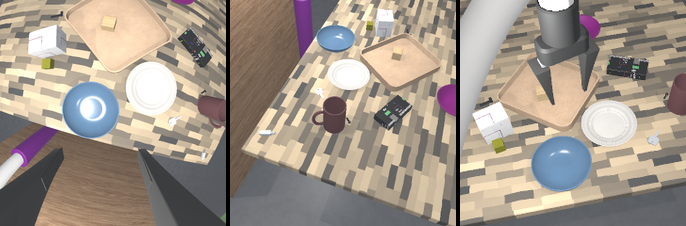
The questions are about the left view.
1. You're looking through the wrist camera. How would you move to aim straight at the tray at (128,31)?
Right by 6.2 cm, then up by 22.6 cm.
2. am i left of the box at (47,42)
Nope.
3. Distance from the end of the fingers to the cube at (48,64), please.
32.8 cm.
4. Say whether the arm needs to shift left or right to align with the key at (173,120).
Right.
